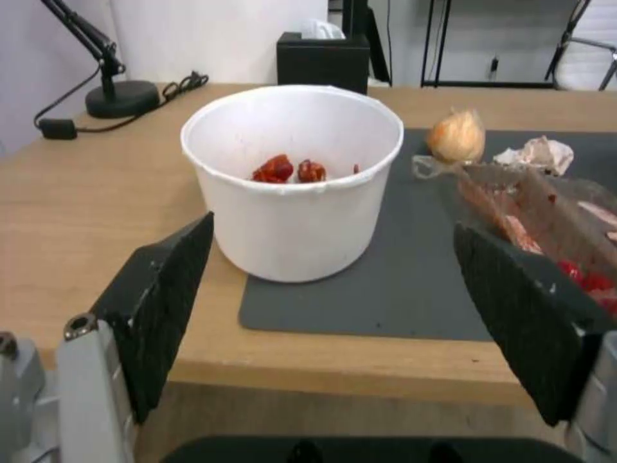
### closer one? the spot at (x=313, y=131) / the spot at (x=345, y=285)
the spot at (x=345, y=285)

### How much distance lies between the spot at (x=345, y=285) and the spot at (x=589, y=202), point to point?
35.6 cm

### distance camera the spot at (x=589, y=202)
40.7 cm

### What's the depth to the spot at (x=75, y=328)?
7.3 cm

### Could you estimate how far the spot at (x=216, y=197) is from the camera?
27.7 cm

